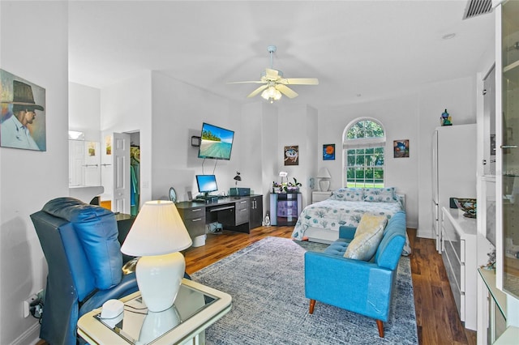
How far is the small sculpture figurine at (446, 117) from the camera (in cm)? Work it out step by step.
Edges: (446, 108), (446, 126)
True size ≈ 28.3 cm
Size in the image = 126 - 108 = 18 px
Focal length ≈ 250 px
Distance from the camera = focal length × true size / size in the image = 250 × 28.3 / 18 = 393.1 cm
